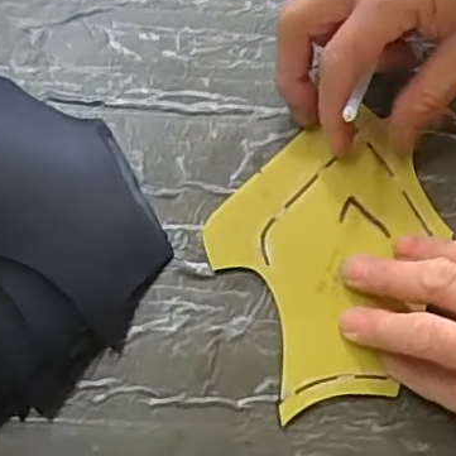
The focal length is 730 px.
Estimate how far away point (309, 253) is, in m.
0.330
